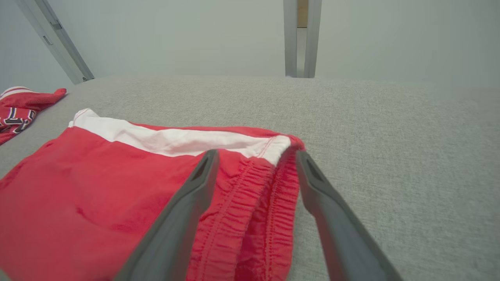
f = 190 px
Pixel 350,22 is 1.5 centimeters above the table.
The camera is 13.9 centimeters above the table.
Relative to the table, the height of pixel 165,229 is 8.0 centimeters.
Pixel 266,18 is 3.4 centimeters above the table.
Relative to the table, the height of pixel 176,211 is 7.8 centimeters.
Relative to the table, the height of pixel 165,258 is 8.0 centimeters.
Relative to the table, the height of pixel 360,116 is 0.0 centimeters.
